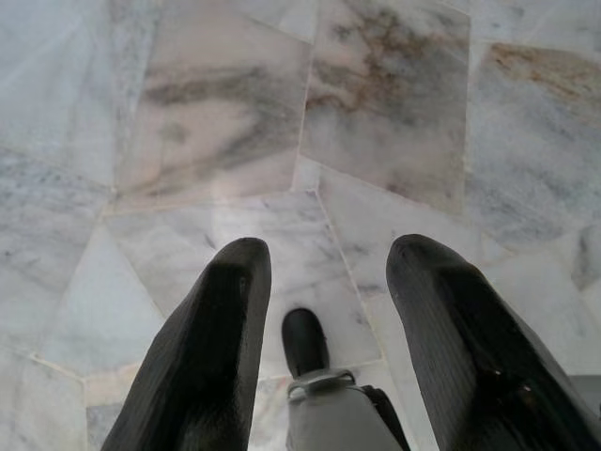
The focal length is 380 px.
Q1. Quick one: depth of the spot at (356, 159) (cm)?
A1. 72.5 cm

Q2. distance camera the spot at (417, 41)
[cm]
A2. 77.6 cm

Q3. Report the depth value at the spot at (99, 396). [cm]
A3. 65.5 cm

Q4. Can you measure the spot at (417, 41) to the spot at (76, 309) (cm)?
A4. 82.4 cm

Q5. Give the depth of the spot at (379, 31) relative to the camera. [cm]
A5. 77.3 cm

